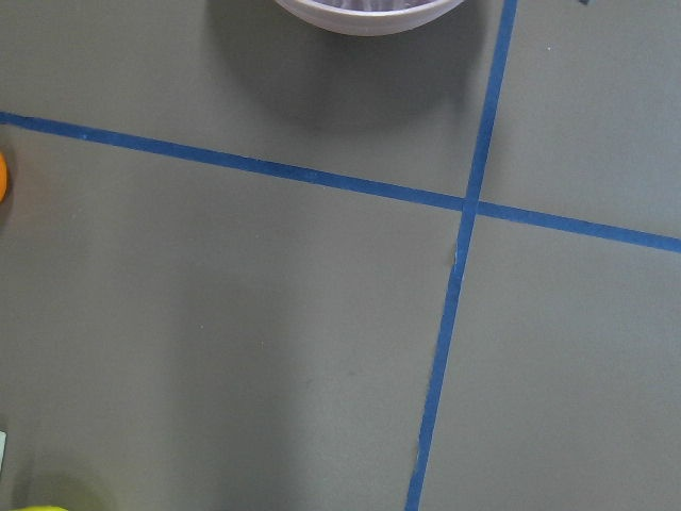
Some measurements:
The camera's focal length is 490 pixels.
Question: From this vantage point, how far off is point (x=493, y=146)? No need to be exact. Tell me briefly.
Answer: It's 365 millimeters away.

Question: Along the viewing direction, how far away is point (x=559, y=307)? No need to be exact. Tell me briefly.
Answer: Around 368 millimeters.

Question: the depth at point (x=93, y=472)? No need to be exact. Tell me briefly.
Answer: It's about 365 millimeters away.

Question: For the log: distance between point (x=415, y=234) and point (x=559, y=307)? No need to be exact. Tell me briefly.
Answer: They're about 121 millimeters apart.

Question: Determine whether point (x=415, y=234) is located at a distance greater than 900 millimeters from the camera.
Answer: no

Question: Estimate depth: point (x=421, y=147). No need to be exact. Tell me briefly.
Answer: About 364 millimeters from the camera.

Question: What's the depth of point (x=288, y=284) in this frame? No need to be exact. Tell me briefly.
Answer: That's 365 millimeters.

